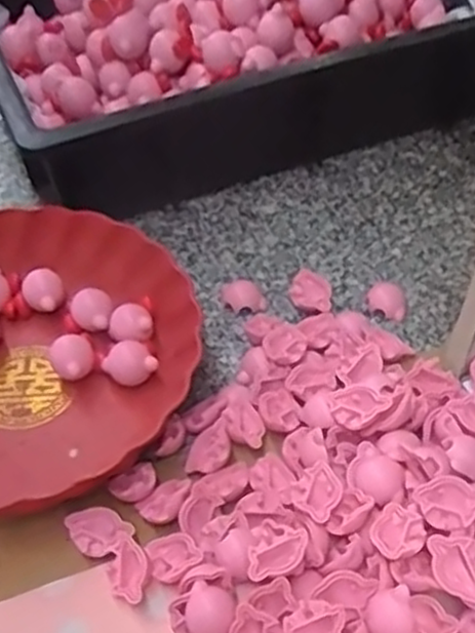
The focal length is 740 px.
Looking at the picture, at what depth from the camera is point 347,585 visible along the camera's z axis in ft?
1.197

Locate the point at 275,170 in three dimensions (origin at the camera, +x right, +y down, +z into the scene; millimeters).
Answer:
(31, -112, 640)

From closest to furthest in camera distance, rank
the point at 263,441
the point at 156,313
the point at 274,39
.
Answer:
the point at 263,441
the point at 156,313
the point at 274,39

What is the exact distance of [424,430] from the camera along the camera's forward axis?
44.2 centimetres

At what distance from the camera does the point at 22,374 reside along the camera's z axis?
497mm

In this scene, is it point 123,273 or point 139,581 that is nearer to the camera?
point 139,581

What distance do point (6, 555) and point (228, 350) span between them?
0.662 feet

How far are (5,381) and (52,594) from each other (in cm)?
16.1

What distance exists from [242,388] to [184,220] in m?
0.180

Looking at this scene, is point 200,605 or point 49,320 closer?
point 200,605

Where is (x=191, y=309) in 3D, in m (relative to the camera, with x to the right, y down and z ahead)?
(-0.030, -0.002, 0.485)

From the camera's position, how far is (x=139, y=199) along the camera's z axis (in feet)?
1.967

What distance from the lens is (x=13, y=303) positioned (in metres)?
0.526

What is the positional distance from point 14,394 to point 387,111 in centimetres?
37.6

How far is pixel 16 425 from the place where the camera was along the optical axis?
0.472m

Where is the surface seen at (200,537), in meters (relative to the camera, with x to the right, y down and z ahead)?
(-0.021, 0.122, 0.393)

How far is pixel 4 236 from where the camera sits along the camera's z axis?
1.794ft

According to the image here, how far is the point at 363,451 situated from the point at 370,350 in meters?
0.087

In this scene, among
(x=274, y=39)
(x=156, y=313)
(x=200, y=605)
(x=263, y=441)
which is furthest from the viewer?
(x=274, y=39)

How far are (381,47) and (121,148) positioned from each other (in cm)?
20.6

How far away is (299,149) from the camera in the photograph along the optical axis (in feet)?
2.086

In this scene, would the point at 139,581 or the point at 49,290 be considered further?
the point at 49,290

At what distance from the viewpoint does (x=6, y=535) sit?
0.413 m
